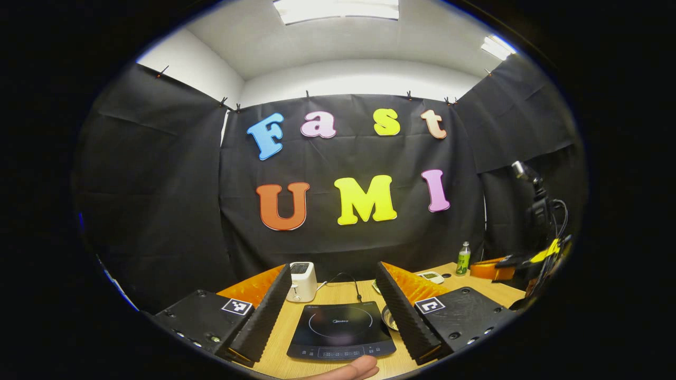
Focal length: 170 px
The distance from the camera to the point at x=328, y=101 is 104.5 centimetres.
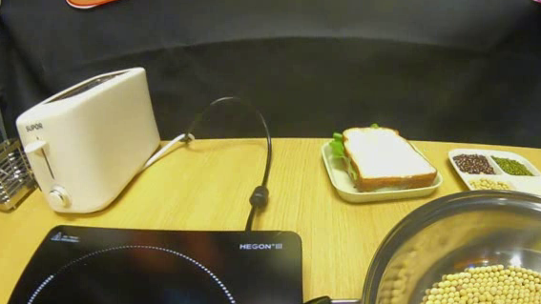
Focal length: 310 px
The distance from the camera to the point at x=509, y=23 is 42.4 centimetres.
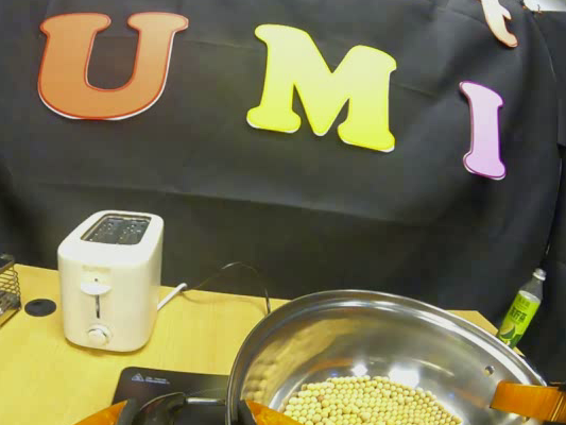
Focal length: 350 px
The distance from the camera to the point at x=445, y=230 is 80.2 centimetres.
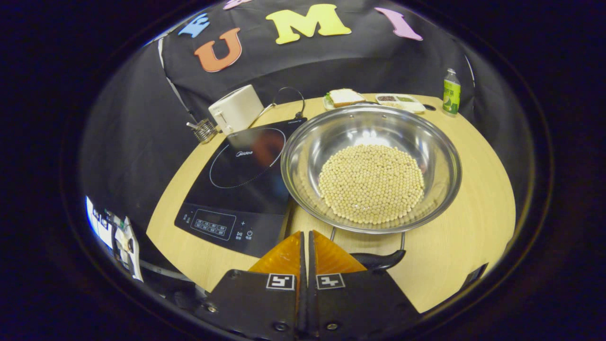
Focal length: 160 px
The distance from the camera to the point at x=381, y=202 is 20.1 centimetres.
